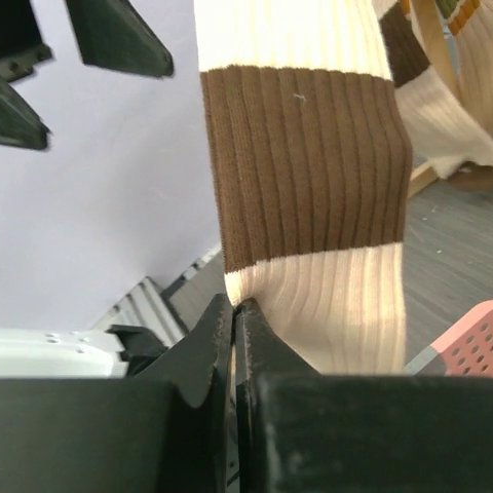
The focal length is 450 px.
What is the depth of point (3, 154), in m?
0.606
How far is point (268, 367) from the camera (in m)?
0.085
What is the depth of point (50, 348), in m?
0.397
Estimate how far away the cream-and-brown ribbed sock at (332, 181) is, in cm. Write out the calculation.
Actual span ~ 6.3 cm
Edges: (216, 196), (410, 172)
Apparent span = sqrt((410 - 216)**2 + (196 - 172)**2) = 195 px
Depth = focal length * actual span / apparent span = 450 * 6.3 / 195 = 14.5 cm
